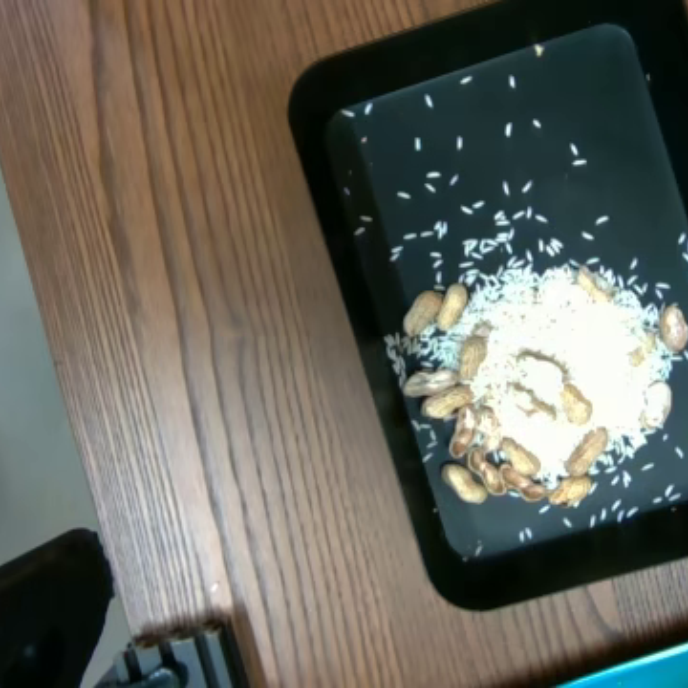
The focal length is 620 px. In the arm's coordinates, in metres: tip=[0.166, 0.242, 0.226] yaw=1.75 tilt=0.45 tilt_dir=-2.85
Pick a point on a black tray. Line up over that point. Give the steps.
Black tray: pixel (622, 48)
Going straight down, the gripper lands at: (425, 405)
Error right in the image ≈ 0.098 m
Error up in the image ≈ 0.183 m
Image right, in the arm's axes = (cos(yaw), sin(yaw)) = (cos(1.75), sin(1.75)) = (-0.178, 0.984)
Image up, in the arm's axes = (-sin(yaw), cos(yaw)) = (-0.984, -0.178)
Move = error right × image right + error up × image up = 0.098 × (-0.178, 0.984) + 0.183 × (-0.984, -0.178) = (-0.198, 0.064) m
Target = tip + move = (0.166, 0.242) + (-0.198, 0.064) = (-0.032, 0.306) m
Distance to move = √((-0.198)² + 0.064²) = 0.208 m
Lined up to begin with (within 0.02 m)? 0.208 ≥ 0.02, so no
